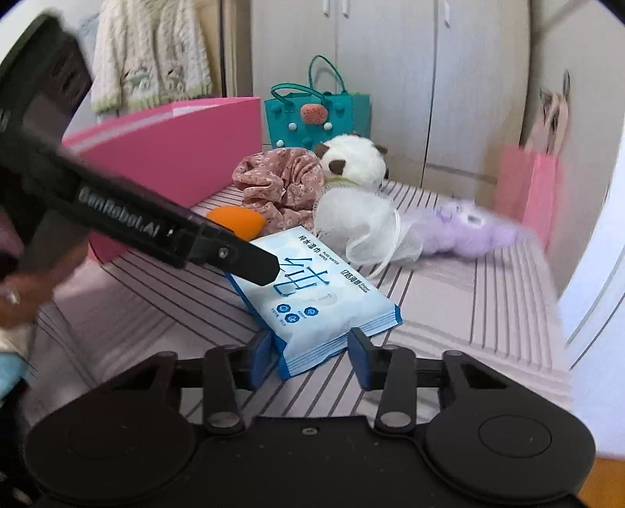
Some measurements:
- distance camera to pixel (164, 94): 37.5 inches
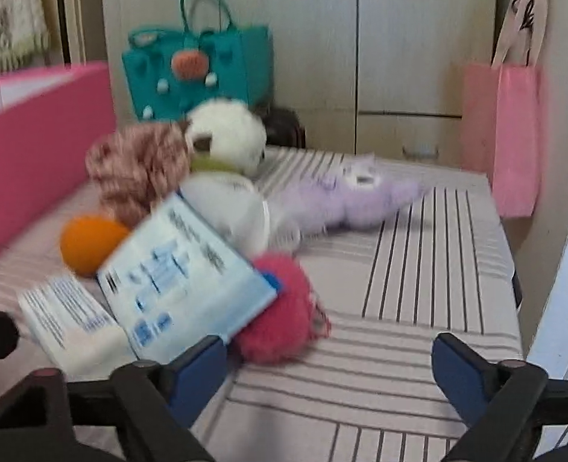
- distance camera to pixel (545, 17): 24.3 inches
